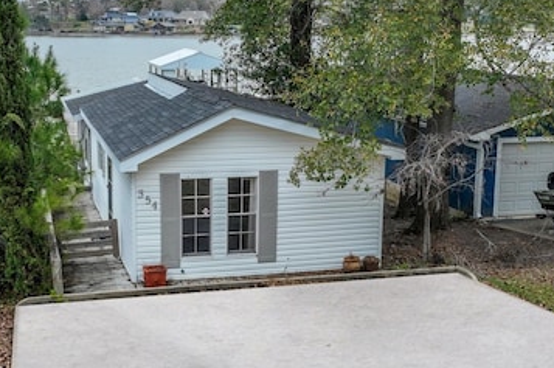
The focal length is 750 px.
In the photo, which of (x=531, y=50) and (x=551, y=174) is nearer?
(x=531, y=50)

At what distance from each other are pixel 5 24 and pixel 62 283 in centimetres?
415

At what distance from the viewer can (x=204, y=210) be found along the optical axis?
42.2ft

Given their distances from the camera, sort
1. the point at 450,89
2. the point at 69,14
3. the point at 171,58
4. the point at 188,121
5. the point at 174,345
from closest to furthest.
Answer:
the point at 174,345, the point at 188,121, the point at 450,89, the point at 171,58, the point at 69,14

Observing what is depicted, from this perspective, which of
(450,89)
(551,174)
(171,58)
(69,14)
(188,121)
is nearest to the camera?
(188,121)

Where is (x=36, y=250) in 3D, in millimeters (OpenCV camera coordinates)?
(-3734, 1037, 11366)

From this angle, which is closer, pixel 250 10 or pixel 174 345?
pixel 174 345

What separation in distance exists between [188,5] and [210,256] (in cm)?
1471

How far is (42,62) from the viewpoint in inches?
479

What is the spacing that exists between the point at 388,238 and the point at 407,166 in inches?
140

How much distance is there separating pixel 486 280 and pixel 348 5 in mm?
5832

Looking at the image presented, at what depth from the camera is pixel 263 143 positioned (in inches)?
506

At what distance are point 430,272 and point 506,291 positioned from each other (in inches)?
58.7

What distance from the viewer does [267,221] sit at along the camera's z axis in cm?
1309

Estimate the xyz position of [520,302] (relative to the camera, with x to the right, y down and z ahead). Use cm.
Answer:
(334, 162, 1050)

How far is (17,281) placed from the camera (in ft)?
37.0

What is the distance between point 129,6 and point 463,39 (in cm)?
938

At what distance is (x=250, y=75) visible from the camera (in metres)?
19.3

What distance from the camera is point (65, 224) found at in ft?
38.5

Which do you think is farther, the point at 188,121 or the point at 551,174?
the point at 551,174

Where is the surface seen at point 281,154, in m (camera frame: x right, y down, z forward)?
(0.07, -0.51, 13.02)

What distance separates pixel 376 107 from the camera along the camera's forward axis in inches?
495

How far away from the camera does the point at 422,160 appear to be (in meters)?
12.7
